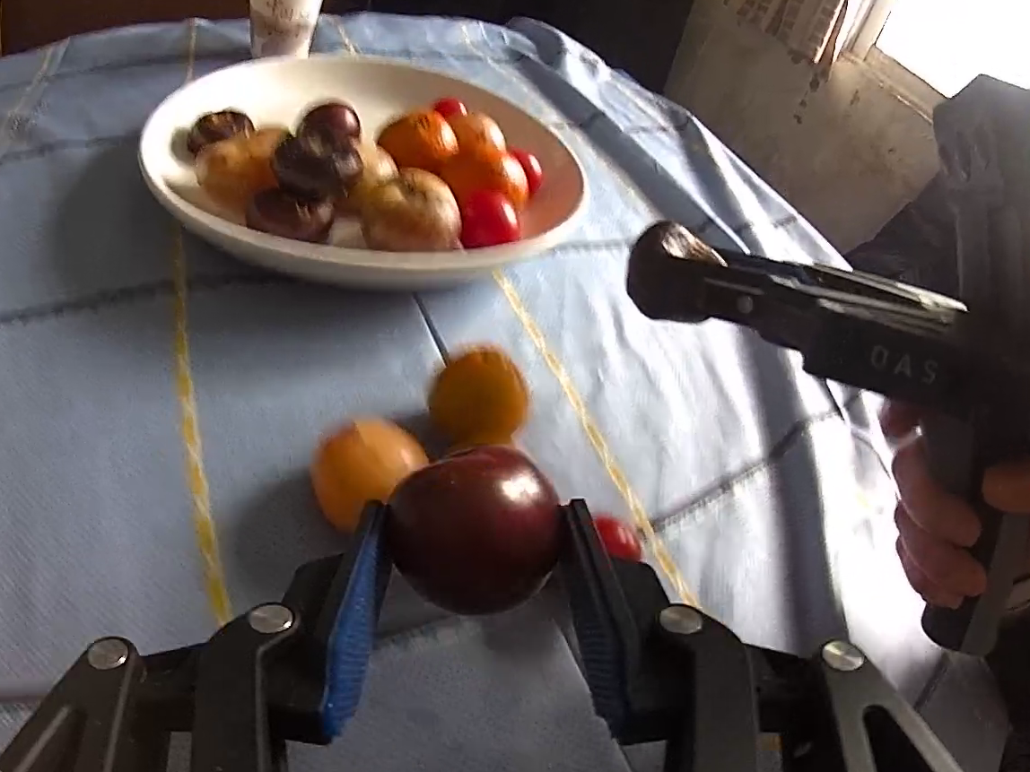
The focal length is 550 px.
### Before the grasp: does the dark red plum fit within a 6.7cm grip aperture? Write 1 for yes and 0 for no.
1

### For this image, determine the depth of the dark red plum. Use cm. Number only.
10.4

